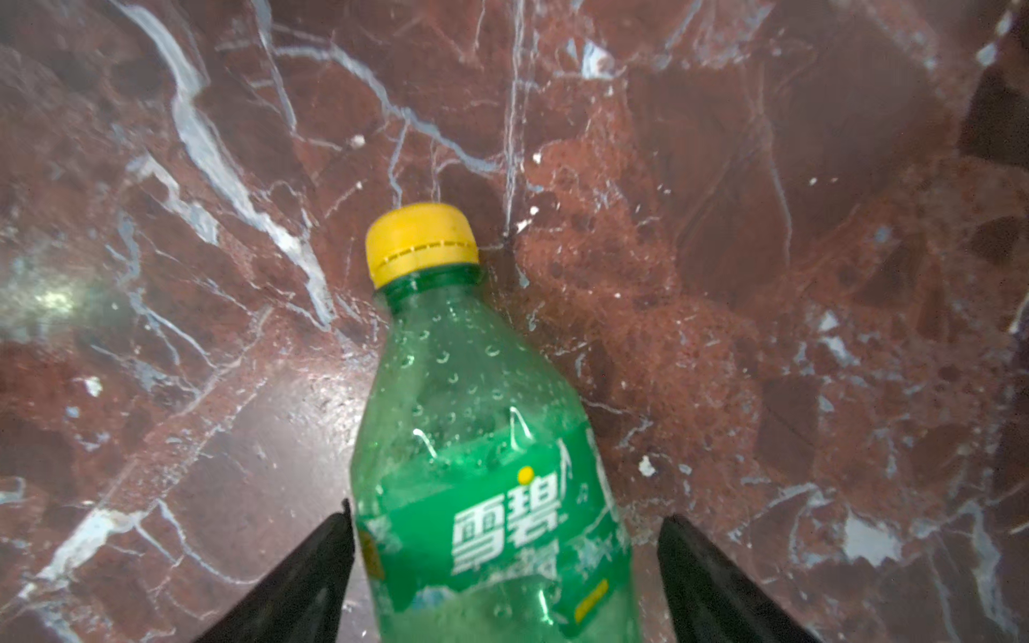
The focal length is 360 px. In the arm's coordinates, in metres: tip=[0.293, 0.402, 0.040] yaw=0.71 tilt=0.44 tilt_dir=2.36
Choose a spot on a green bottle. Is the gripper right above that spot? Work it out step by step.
Green bottle: pixel (494, 539)
Spot straight below the gripper: (497, 531)
Offset right in the picture ≈ 0.000 m
Offset up in the picture ≈ 0.014 m (as if seen from straight overhead; perspective puts the point's pixel below the landing spot)
Picture right, in the arm's axes = (cos(yaw), sin(yaw)) = (cos(0.71), sin(0.71)) = (0.758, 0.652)
Picture up, in the arm's axes = (-sin(yaw), cos(yaw)) = (-0.652, 0.758)
Move = offset right × picture right + offset up × picture up = 0.000 × (0.758, 0.652) + 0.014 × (-0.652, 0.758) = (-0.009, 0.011) m
Target = tip + move = (0.293, 0.402) + (-0.009, 0.011) = (0.284, 0.413) m
Length of the move = √((-0.009)² + 0.011²) = 0.014 m
Lined up (within 0.02 m)? 0.014 < 0.02, so yes
